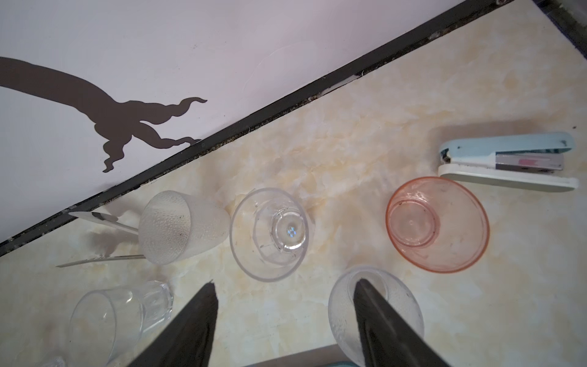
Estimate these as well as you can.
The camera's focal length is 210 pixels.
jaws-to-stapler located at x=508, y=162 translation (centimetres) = 22.2 right / 0.8 up / 13.0 forward
